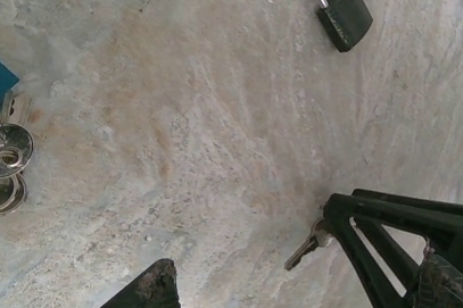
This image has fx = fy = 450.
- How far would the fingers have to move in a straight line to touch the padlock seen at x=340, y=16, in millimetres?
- 183 mm
